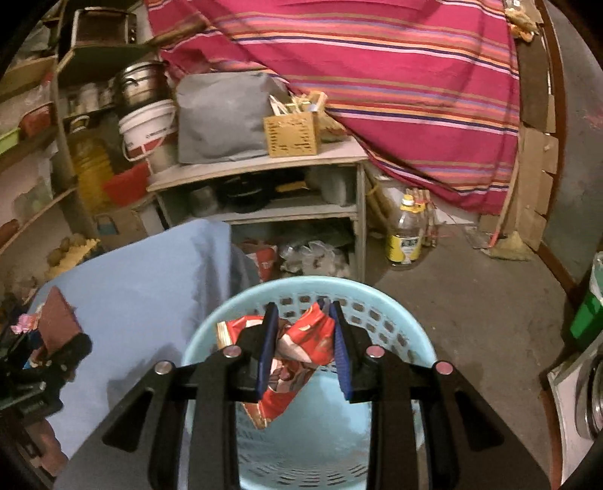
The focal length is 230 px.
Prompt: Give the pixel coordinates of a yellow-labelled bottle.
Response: [405, 238]

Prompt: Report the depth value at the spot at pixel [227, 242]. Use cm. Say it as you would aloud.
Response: Forty-seven centimetres.

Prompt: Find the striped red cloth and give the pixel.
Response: [377, 94]

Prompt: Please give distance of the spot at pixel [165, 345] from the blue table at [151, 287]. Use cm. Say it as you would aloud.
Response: Fourteen centimetres.

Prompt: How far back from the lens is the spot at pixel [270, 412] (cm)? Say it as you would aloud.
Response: Ten centimetres.

